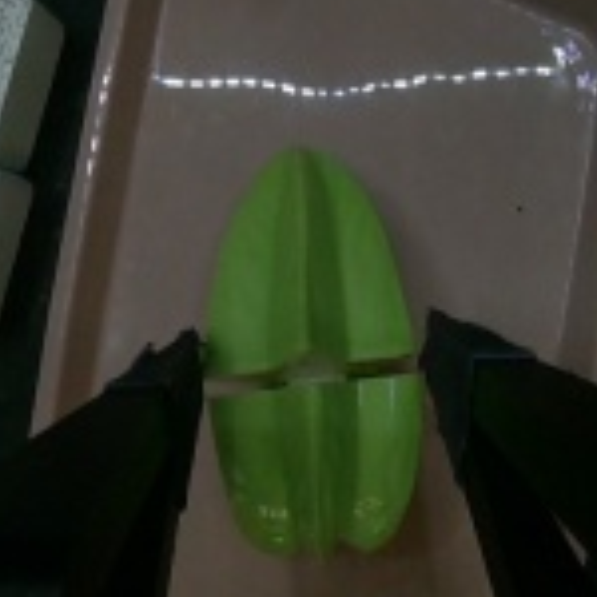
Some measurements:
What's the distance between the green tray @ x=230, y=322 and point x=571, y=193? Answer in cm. Not in the image
Along the viewing direction, how far away is the starfruit @ x=320, y=407? Answer in cm. Around 13.8 cm
